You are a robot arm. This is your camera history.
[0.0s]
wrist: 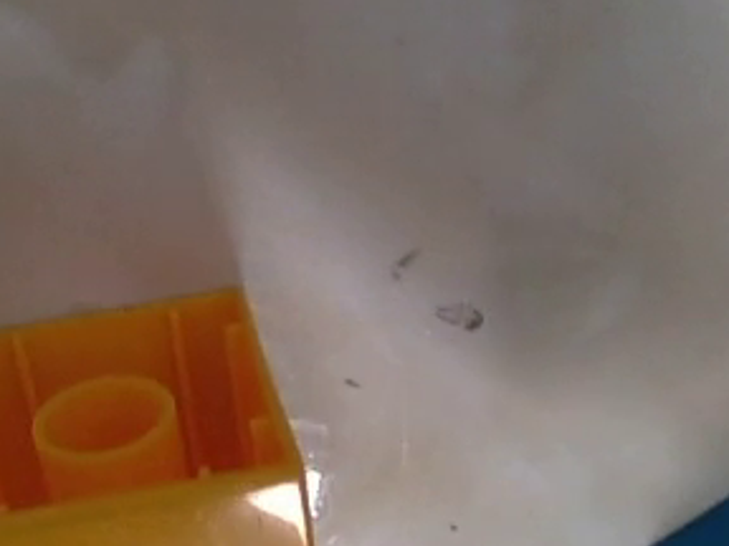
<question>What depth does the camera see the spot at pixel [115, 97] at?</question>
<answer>93 mm</answer>
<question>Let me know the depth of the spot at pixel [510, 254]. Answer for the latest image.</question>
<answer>112 mm</answer>
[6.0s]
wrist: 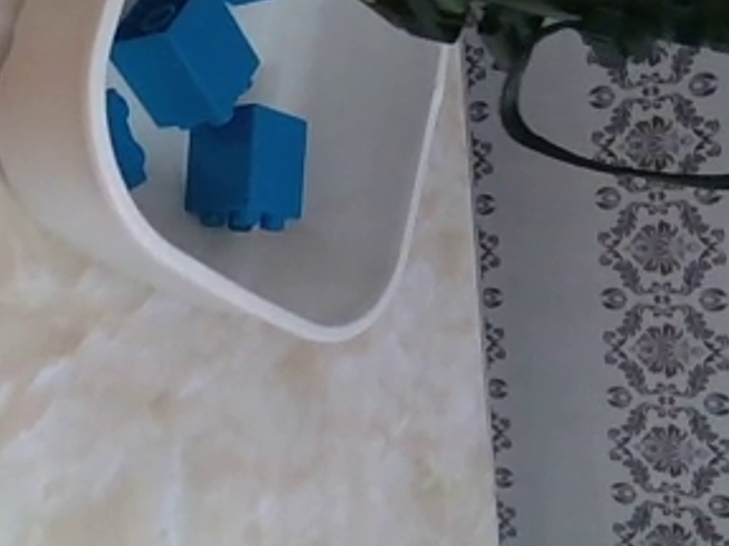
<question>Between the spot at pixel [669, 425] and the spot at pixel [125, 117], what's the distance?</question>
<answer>400 mm</answer>
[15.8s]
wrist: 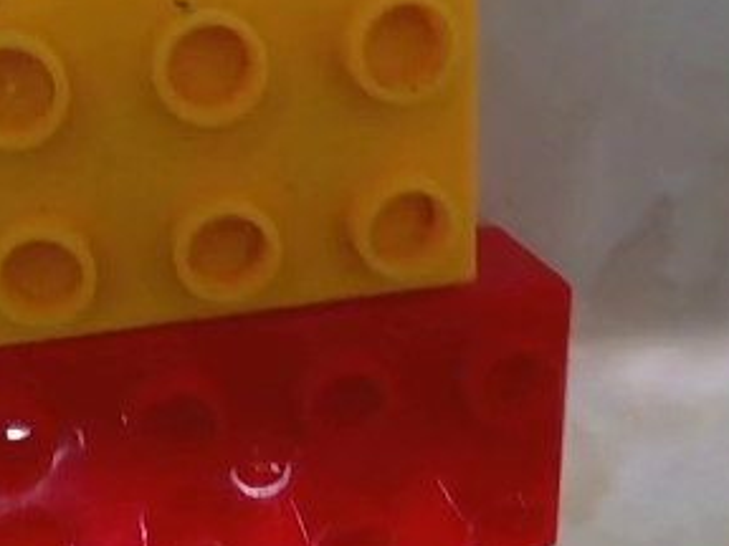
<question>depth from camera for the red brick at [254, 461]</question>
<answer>97 mm</answer>
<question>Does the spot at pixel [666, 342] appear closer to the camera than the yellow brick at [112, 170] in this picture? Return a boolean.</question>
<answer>False</answer>
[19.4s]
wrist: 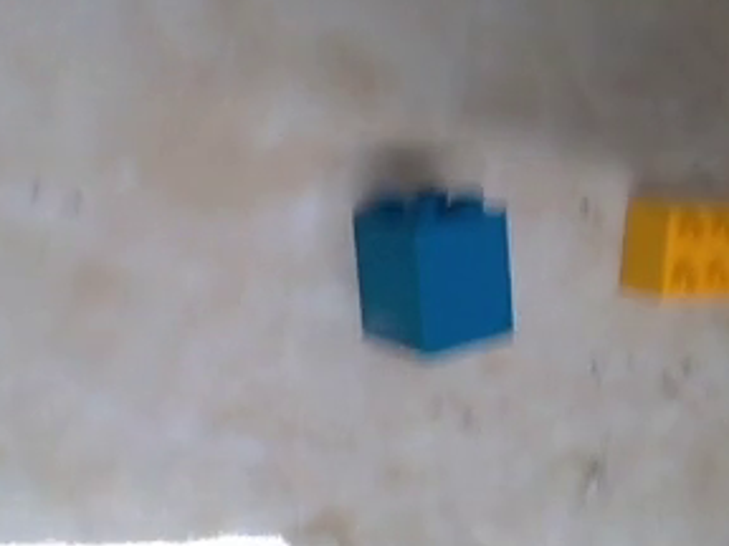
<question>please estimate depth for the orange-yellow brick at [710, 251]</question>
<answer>354 mm</answer>
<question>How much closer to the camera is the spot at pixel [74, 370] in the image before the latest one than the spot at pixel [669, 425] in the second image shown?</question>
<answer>520 mm</answer>
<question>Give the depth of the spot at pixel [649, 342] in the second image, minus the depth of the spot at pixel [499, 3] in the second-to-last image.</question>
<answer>502 mm</answer>
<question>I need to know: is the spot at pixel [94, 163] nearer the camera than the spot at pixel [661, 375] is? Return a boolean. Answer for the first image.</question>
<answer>True</answer>
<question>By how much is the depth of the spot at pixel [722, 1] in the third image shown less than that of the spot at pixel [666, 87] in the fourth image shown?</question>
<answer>246 mm</answer>
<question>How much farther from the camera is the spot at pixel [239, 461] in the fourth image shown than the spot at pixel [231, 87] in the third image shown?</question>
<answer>206 mm</answer>
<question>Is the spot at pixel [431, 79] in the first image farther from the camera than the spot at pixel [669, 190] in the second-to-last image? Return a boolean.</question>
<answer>False</answer>
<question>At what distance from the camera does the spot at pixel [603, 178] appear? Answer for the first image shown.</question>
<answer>111 mm</answer>
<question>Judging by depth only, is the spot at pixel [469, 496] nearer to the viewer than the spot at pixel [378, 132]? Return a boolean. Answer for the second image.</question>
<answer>False</answer>
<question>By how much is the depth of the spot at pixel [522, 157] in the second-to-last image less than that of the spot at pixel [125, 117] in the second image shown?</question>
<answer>225 mm</answer>
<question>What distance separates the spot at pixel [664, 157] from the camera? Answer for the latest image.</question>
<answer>365 mm</answer>
